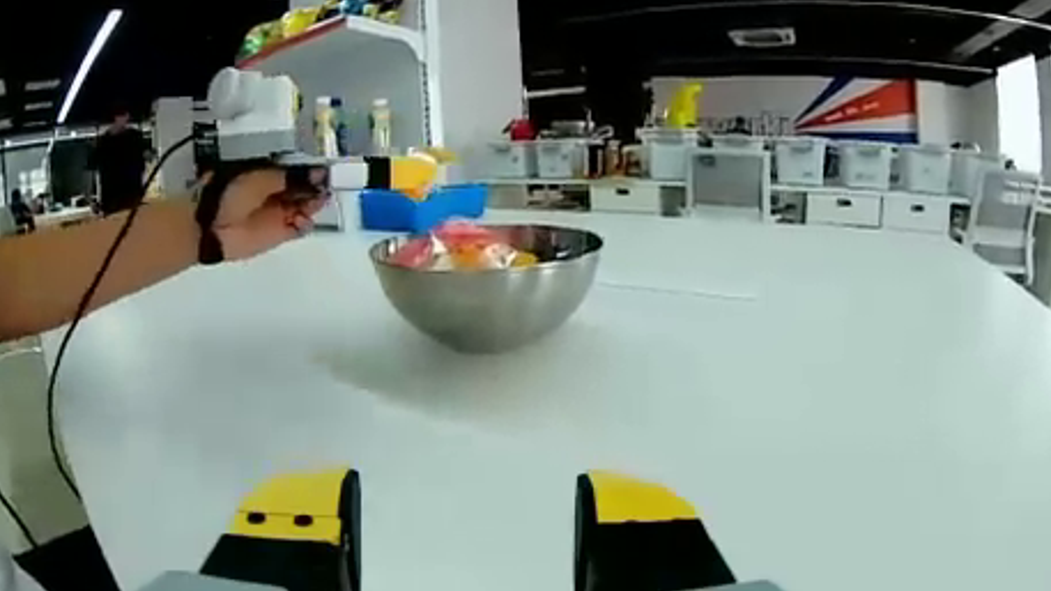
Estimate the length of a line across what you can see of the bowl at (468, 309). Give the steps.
Actual size ≈ 15.3 cm
Edge pixels: (392, 301), (591, 278)
Apparent size = sqrt((591 - 392)^2 + (301 - 278)^2) = 200 px
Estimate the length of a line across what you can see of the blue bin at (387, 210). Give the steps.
Actual size ≈ 30.9 cm
Edge pixels: (362, 214), (484, 205)
Apparent size = sqrt((484 - 362)^2 + (214 - 205)^2) = 122 px
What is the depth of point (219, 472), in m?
0.231
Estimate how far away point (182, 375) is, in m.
0.357
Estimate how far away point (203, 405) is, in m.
0.309
